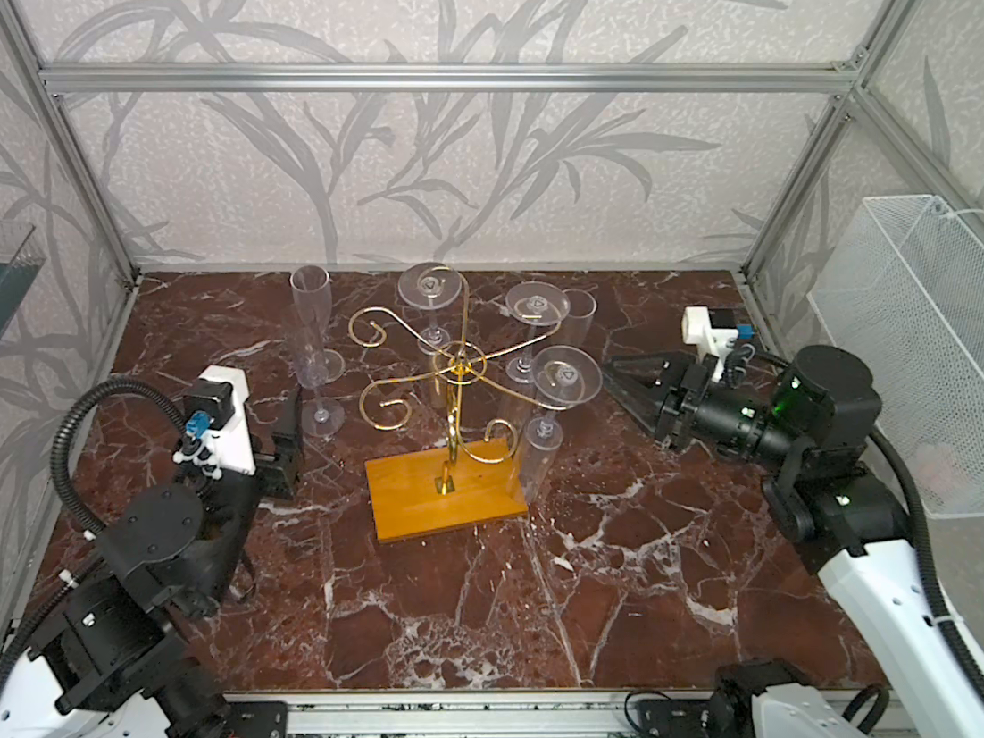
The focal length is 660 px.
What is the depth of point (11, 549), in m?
0.93
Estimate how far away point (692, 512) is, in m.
0.94
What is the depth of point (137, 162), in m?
1.09
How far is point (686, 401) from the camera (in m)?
0.59
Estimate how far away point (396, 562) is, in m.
0.89
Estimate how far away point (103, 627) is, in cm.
47.7
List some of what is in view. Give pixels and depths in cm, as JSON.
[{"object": "aluminium frame struts", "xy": [62, 80], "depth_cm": 96.0}]
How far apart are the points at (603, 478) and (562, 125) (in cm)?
55.5
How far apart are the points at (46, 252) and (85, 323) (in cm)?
15.4
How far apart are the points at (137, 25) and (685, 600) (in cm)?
107.8
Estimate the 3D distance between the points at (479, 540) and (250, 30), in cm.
78.4
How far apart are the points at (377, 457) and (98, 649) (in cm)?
54.6
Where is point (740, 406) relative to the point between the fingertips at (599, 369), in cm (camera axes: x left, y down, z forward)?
-10.7, 2.9, -7.6
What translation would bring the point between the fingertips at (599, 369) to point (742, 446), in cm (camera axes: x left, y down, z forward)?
-10.7, 6.4, -7.9
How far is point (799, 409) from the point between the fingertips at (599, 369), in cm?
18.5
